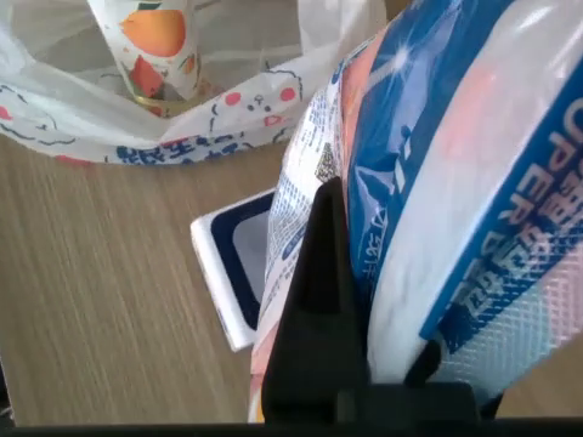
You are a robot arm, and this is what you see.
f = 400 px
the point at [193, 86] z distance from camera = 13.4 inches
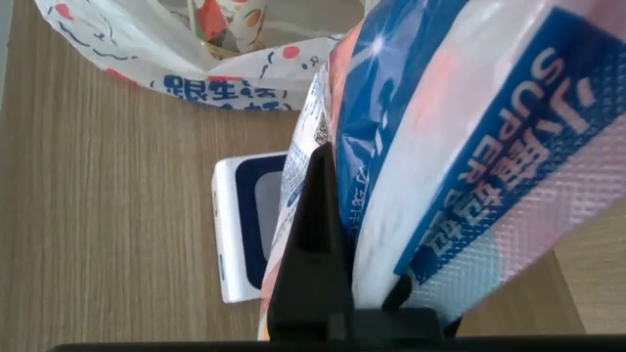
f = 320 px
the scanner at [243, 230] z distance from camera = 7.8 inches
